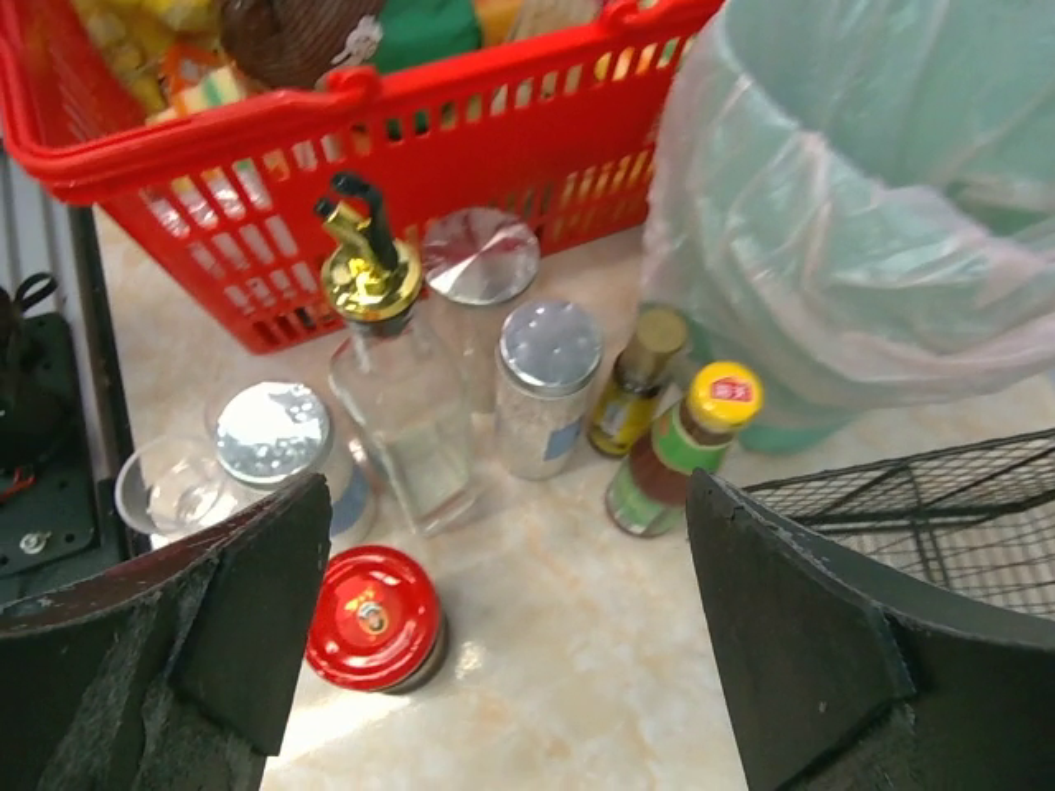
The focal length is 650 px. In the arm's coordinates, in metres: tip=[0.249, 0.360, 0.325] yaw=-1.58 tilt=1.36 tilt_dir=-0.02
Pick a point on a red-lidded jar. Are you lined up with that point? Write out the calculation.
Red-lidded jar: at (379, 627)
Going straight down, the gripper lands at: (478, 651)
Gap right in the image ≈ -0.049 m
Gap up in the image ≈ -0.005 m, after correcting for the viewing angle (in raw pixels, the point is above the landing spot)
Image right, in the arm's axes = (cos(yaw), sin(yaw)) = (cos(-1.58), sin(-1.58)) = (-0.009, -1.000)
Image up, in the arm's axes = (-sin(yaw), cos(yaw)) = (1.000, -0.009)
Move = gap right × image right + gap up × image up = -0.049 × (-0.009, -1.000) + (-0.005) × (1.000, -0.009) = (-0.005, 0.049) m
Goal = tip + move = (0.249, 0.360) + (-0.005, 0.049) = (0.244, 0.409) m
Length of the move = √((-0.005)² + 0.049²) = 0.049 m
Lined up (within 0.02 m)? 0.049 ≥ 0.02, so no
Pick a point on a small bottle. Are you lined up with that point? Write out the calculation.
Small bottle: at (689, 437)
Going straight down, the gripper lands at: (478, 651)
Gap right in the image ≈ 0.098 m
Gap up in the image ≈ 0.083 m
Image right, in the arm's axes = (cos(yaw), sin(yaw)) = (cos(-1.58), sin(-1.58)) = (-0.009, -1.000)
Image up, in the arm's axes = (-sin(yaw), cos(yaw)) = (1.000, -0.009)
Move = gap right × image right + gap up × image up = 0.098 × (-0.009, -1.000) + 0.083 × (1.000, -0.009) = (0.082, -0.099) m
Goal = tip + move = (0.249, 0.360) + (0.082, -0.099) = (0.331, 0.261) m
Length of the move = √(0.082² + (-0.099)²) = 0.129 m
Lined up (within 0.02 m)? 0.129 ≥ 0.02, so no
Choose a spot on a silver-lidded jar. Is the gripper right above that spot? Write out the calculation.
Silver-lidded jar: at (551, 346)
Going straight down, the gripper lands at: (478, 651)
Gap right in the image ≈ 0.031 m
Gap up in the image ≈ 0.138 m
Image right, in the arm's axes = (cos(yaw), sin(yaw)) = (cos(-1.58), sin(-1.58)) = (-0.009, -1.000)
Image up, in the arm's axes = (-sin(yaw), cos(yaw)) = (1.000, -0.009)
Move = gap right × image right + gap up × image up = 0.031 × (-0.009, -1.000) + 0.138 × (1.000, -0.009) = (0.138, -0.032) m
Goal = tip + move = (0.249, 0.360) + (0.138, -0.032) = (0.387, 0.328) m
Length of the move = √(0.138² + (-0.032)²) = 0.142 m
Lined up (within 0.02 m)? 0.142 ≥ 0.02, so no
